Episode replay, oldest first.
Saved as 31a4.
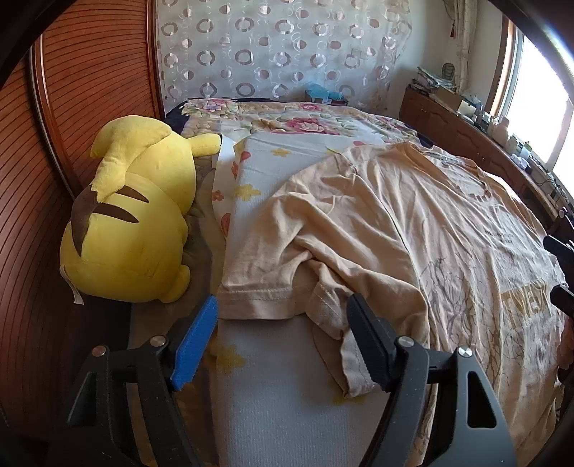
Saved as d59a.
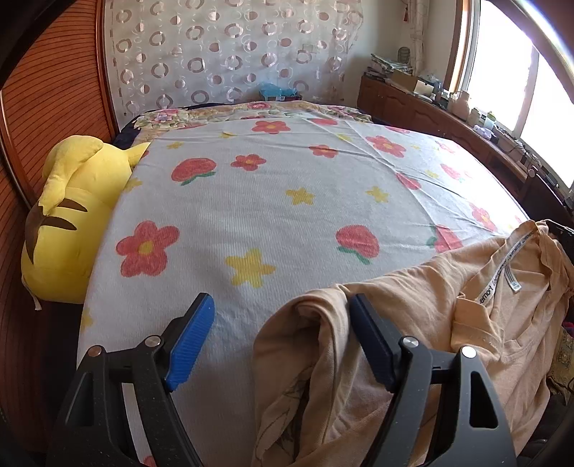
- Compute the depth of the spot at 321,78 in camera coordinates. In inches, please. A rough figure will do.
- I'd estimate 64 inches.
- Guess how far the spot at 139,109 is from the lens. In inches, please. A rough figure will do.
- 54 inches from the camera.
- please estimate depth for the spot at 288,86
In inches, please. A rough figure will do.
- Roughly 65 inches.
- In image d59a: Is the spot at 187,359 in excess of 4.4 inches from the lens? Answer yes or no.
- no
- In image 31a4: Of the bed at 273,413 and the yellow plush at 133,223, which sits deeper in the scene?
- The yellow plush is the more distant one.
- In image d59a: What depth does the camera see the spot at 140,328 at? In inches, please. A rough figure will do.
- It's 4 inches away.
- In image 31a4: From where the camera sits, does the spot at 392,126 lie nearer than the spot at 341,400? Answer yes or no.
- no
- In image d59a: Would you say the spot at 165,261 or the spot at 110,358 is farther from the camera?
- The spot at 165,261, by depth.
